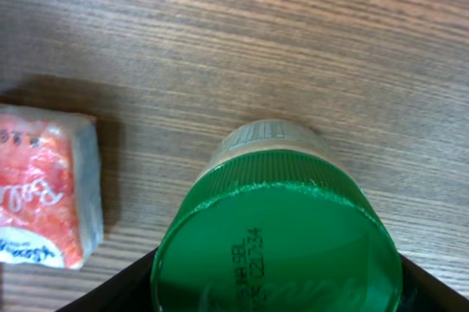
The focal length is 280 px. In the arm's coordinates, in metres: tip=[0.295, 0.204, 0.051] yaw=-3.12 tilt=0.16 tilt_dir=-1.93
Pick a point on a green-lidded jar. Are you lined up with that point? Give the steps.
Green-lidded jar: at (276, 246)
Spot straight below the gripper: (274, 258)
Gap right in the picture ≈ -0.001 m
Gap up in the picture ≈ 0.018 m
Picture right, in the arm's axes = (cos(yaw), sin(yaw)) = (cos(-3.12), sin(-3.12)) = (-1.000, -0.022)
Picture up, in the arm's axes = (-sin(yaw), cos(yaw)) = (0.022, -1.000)
Move = gap right × picture right + gap up × picture up = -0.001 × (-1.000, -0.022) + 0.018 × (0.022, -1.000) = (0.001, -0.018) m
New position = tip + move = (0.295, 0.204) + (0.001, -0.018) = (0.296, 0.186) m
Distance to move = √(0.001² + (-0.018)²) = 0.018 m
Lined up (within 0.02 m)? 0.018 < 0.02, so yes
